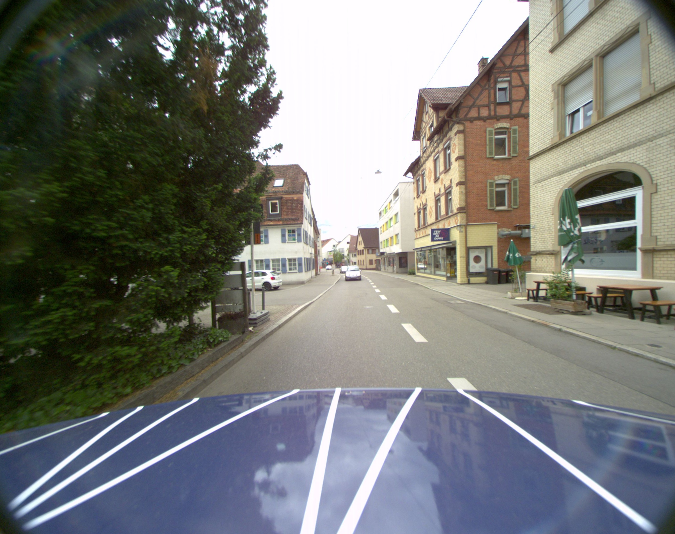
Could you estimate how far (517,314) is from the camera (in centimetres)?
748

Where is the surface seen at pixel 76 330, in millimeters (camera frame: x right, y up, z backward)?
(-2318, -538, -2093)

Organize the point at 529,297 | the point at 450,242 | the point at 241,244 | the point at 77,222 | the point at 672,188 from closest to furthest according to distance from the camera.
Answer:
the point at 77,222 → the point at 241,244 → the point at 672,188 → the point at 529,297 → the point at 450,242

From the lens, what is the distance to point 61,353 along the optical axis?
79.1 inches

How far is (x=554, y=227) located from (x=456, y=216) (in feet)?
25.0

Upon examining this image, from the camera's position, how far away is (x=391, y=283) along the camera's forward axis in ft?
70.0

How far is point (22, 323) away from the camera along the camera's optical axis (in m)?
2.22

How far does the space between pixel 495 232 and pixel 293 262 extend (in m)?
15.8

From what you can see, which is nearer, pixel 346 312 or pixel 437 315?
pixel 437 315

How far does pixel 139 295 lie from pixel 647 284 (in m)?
10.8

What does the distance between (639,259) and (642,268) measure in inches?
9.7

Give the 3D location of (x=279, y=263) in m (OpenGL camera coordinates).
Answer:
(-5.56, 0.59, -22.11)

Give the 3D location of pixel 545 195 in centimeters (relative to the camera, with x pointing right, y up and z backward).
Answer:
(770, 276, -884)

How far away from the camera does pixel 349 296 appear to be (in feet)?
44.0

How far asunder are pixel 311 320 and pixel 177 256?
5382 mm

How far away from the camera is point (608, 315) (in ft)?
20.6

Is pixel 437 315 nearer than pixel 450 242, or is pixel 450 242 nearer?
pixel 437 315

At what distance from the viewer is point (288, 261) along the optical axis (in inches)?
857

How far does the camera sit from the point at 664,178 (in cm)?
574

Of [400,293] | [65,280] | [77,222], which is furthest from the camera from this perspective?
[400,293]

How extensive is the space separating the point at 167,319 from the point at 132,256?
0.71 m

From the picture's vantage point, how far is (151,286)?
2561 mm

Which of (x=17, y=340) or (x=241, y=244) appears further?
(x=241, y=244)
